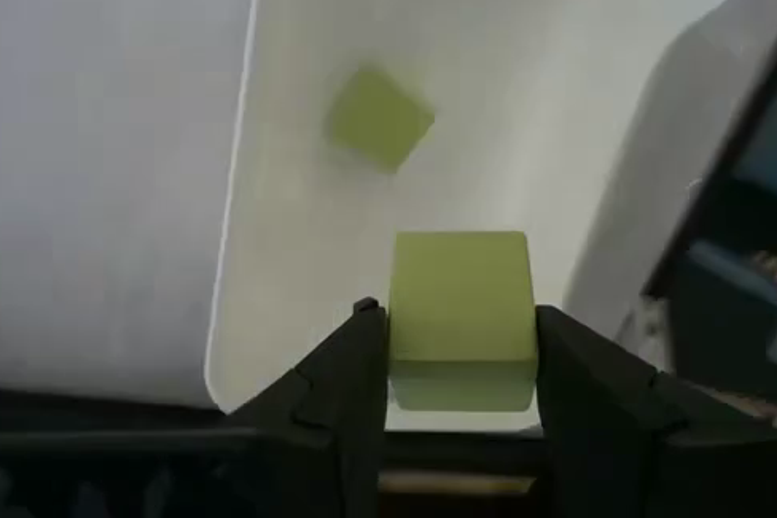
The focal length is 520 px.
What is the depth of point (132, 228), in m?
0.226
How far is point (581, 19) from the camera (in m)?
0.253
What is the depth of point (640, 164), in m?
0.296
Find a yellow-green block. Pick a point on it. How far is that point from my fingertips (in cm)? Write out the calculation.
Where the fingertips would meet: at (461, 325), depth ≈ 11.0 cm
Yellow-green block: at (460, 300), depth ≈ 10.1 cm
Ahead = object depth - fingertip depth = 10.1 - 11.0 = -0.9 cm
Right of the fingertips ≈ -0.1 cm
Down from the fingertips ≈ -0.6 cm
Total distance = sqrt(ahead^2 + right^2 + down^2) = sqrt((-0.9)^2 + (-0.1)^2 + (-0.6)^2) = 1.1 cm
